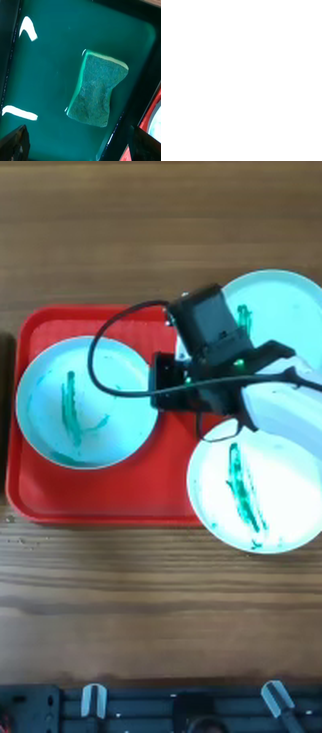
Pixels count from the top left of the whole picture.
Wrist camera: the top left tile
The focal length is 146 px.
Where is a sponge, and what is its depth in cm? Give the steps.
Position in the image: (96, 87)
Edges: (85, 123), (107, 56)
Span in pixels = sqrt((107 - 85)**2 + (123 - 56)**2) = 71 px
Real span ~ 9.2 cm
Depth = focal length * real span / span in pixels = 146 * 9.2 / 71 = 18.9 cm
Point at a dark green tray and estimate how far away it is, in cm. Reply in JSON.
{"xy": [48, 53], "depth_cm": 19.1}
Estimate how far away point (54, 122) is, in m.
0.221
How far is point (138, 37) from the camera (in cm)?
18.7
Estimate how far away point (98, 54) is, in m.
0.192
